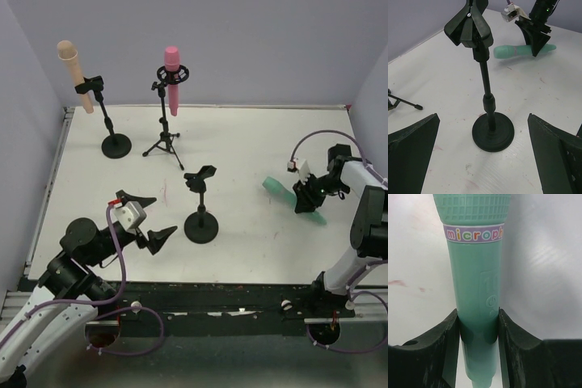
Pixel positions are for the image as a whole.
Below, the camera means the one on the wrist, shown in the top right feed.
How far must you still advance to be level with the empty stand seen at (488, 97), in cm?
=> About 11.1 cm, forward only.
